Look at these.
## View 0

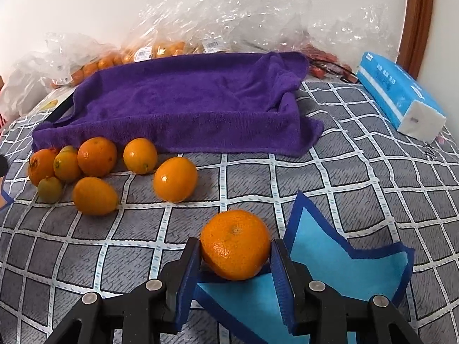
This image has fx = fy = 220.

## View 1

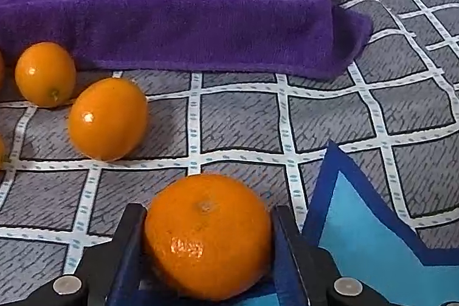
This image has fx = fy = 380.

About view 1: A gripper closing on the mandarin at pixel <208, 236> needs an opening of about 3.7 cm.
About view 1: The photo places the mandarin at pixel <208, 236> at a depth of 9.8 cm.
